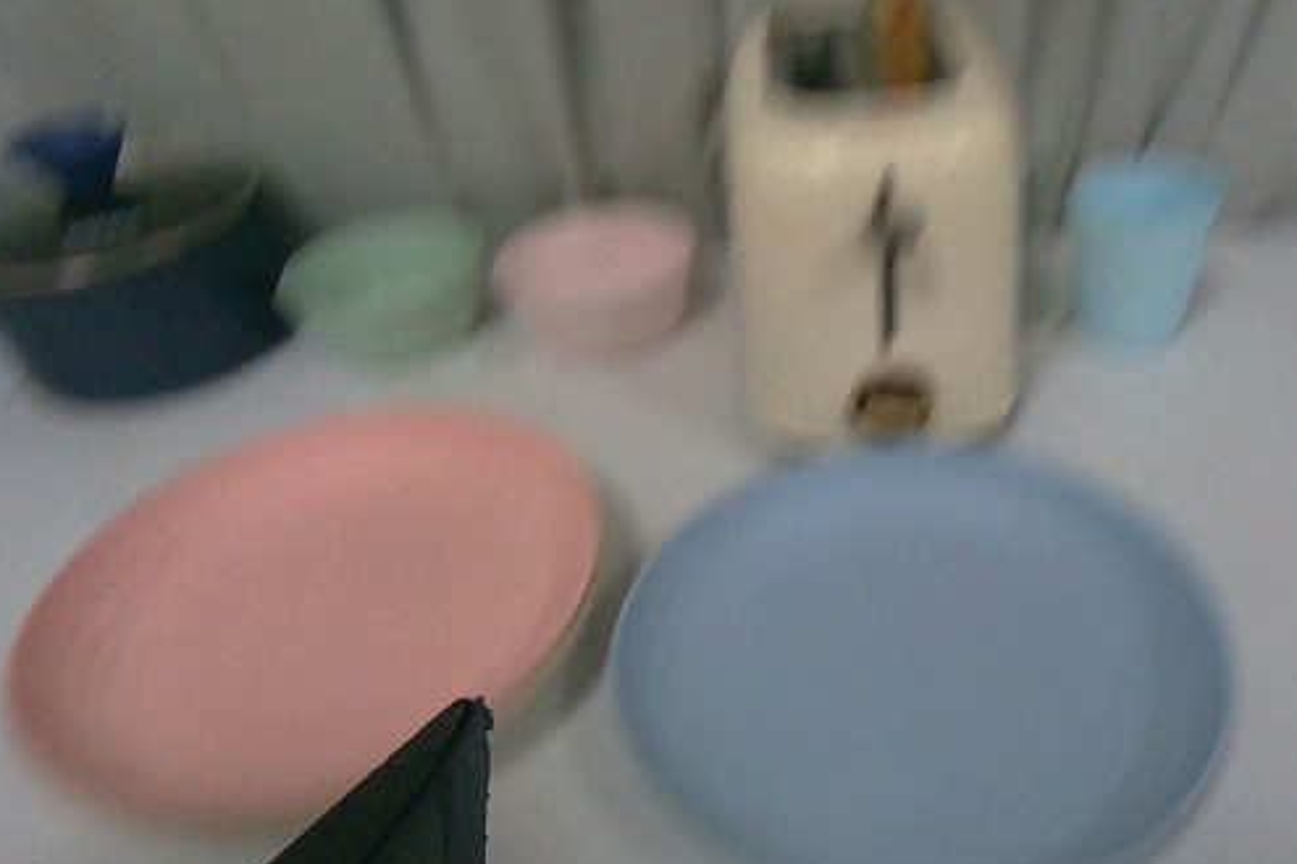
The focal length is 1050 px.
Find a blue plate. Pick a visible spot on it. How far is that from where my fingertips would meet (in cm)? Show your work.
Where the fingertips would meet: at (871, 704), depth ~ 10.0 cm
Blue plate: at (925, 673), depth ~ 40.1 cm
Ahead = object depth - fingertip depth = 40.1 - 10.0 = 30.1 cm
Right of the fingertips ~ 4.4 cm
Down from the fingertips ~ 5.6 cm
Straight-line distance = sqrt(ahead**2 + right**2 + down**2) = sqrt(30.1**2 + 4.4**2 + 5.6**2) = 30.9 cm
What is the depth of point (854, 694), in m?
0.40
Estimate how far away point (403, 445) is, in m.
0.52
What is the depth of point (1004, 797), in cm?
35.7
